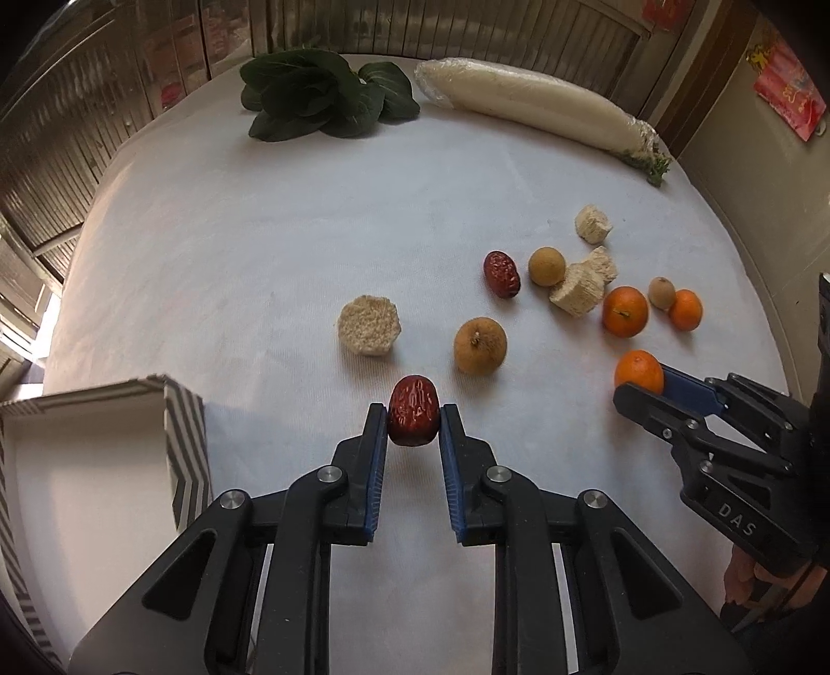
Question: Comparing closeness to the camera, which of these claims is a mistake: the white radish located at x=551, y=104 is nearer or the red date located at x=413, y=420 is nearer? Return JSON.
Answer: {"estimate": "the white radish is nearer"}

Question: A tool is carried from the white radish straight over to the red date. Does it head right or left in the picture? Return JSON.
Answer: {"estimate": "left"}

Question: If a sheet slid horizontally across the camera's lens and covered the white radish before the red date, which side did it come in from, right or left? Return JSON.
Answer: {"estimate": "right"}

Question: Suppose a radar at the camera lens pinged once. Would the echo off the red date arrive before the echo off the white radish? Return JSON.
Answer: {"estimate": "yes"}

